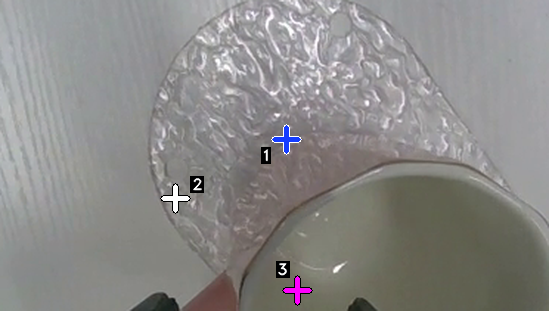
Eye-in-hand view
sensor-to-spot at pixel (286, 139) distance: 0.255 m.
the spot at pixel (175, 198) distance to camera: 0.254 m.
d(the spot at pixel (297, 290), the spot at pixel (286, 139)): 0.063 m.
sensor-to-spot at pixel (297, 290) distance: 0.222 m.
